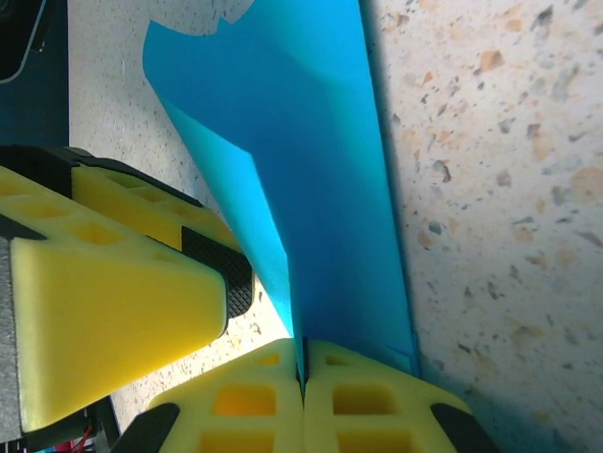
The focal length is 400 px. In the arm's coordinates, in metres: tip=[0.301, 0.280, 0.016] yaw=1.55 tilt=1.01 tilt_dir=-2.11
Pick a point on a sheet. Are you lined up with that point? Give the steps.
Sheet: pixel (317, 159)
Spot straight below the gripper: (337, 350)
Error right in the image ≈ -0.002 m
Error up in the image ≈ 0.048 m
Image right, in the arm's axes = (cos(yaw), sin(yaw)) = (cos(1.55), sin(1.55)) = (0.021, 1.000)
Image up, in the arm's axes = (-sin(yaw), cos(yaw)) = (-1.000, 0.021)
Move = error right * image right + error up * image up = -0.002 * (0.021, 1.000) + 0.048 * (-1.000, 0.021) = (-0.048, -0.001) m
New position = tip + move = (0.301, 0.280) + (-0.048, -0.001) = (0.253, 0.279) m
Length of the move = sqrt((-0.048)^2 + (-0.001)^2) = 0.048 m
Lined up (within 0.02 m)? 0.048 >= 0.02, so no
